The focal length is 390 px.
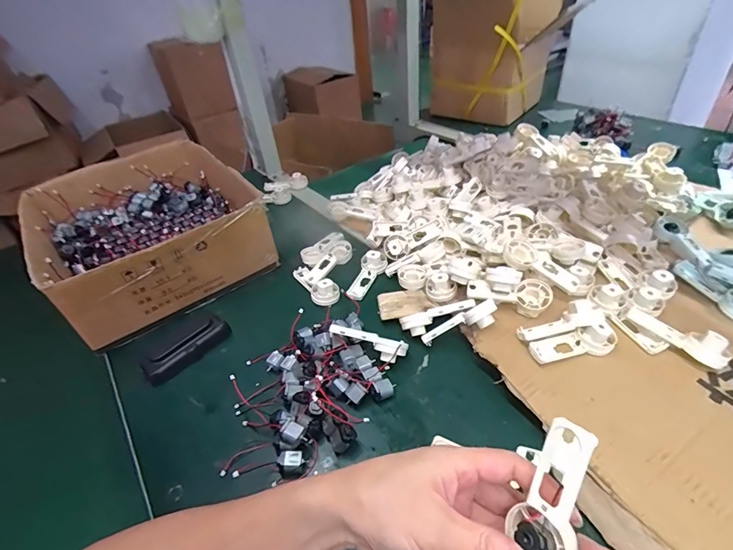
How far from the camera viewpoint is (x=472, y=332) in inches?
17.89

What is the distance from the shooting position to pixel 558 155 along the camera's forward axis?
69.2 cm

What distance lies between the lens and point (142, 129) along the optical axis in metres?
2.435

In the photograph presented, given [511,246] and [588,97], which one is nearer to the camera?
[511,246]

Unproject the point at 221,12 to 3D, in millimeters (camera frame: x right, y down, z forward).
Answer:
(-287, -519, 764)

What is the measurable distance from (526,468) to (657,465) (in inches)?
6.83

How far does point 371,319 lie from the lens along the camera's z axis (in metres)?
0.511

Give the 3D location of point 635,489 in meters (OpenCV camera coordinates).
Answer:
(0.222, 0.177, 0.319)

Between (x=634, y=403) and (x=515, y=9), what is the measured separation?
86.9cm

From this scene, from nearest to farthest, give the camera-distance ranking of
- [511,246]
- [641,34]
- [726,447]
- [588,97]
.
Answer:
[726,447]
[511,246]
[641,34]
[588,97]

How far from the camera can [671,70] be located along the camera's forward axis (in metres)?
1.365

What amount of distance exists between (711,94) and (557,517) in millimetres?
2097

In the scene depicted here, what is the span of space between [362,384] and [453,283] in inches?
7.03

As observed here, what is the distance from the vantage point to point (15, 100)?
1.897 metres

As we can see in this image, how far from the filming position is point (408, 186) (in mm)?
664

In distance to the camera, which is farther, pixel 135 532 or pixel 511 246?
pixel 511 246

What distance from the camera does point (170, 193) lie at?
0.741 metres

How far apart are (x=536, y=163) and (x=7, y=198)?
102.85 inches

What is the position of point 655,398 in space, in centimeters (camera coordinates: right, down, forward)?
(27.9, 11.9, 37.2)

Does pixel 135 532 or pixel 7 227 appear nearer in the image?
pixel 135 532

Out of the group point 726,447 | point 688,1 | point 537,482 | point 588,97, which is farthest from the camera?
point 588,97

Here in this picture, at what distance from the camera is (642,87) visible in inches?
57.23

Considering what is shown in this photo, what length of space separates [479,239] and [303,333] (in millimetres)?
260
